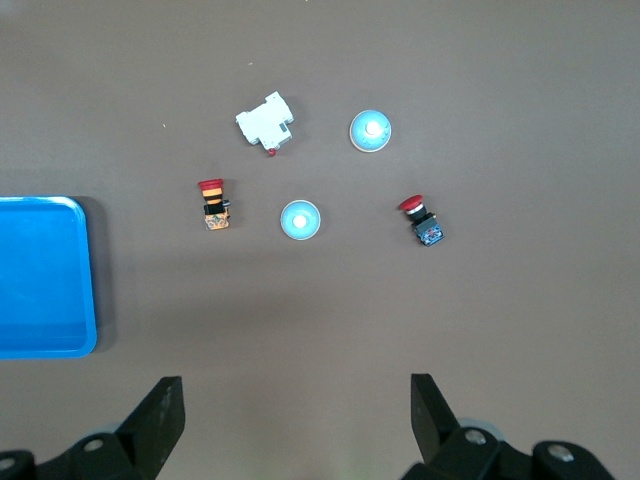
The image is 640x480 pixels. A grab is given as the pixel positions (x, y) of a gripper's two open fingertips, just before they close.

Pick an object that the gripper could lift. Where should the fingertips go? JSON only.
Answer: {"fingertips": [[249, 146], [293, 109]]}

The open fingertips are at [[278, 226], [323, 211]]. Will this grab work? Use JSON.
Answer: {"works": true}

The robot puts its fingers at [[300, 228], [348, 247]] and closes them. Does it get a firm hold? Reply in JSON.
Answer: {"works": false, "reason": "finger_hits_object"}

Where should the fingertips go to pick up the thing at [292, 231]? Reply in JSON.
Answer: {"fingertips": [[280, 205], [322, 233]]}

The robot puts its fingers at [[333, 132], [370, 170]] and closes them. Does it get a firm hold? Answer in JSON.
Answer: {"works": false, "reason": "misses"}

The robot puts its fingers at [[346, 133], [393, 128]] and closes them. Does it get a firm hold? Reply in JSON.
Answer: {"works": true}

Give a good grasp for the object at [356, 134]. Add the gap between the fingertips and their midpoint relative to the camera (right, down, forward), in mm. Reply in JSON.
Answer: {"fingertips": [[349, 113], [388, 148]], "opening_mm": 82, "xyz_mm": [74, -172, 604]}

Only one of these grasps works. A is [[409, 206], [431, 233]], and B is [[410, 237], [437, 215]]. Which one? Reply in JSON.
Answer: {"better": "B", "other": "too_narrow"}

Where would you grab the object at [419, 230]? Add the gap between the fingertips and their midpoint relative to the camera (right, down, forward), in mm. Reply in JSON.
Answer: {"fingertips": [[405, 228], [436, 211]], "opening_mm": 56, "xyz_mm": [159, -34, 624]}

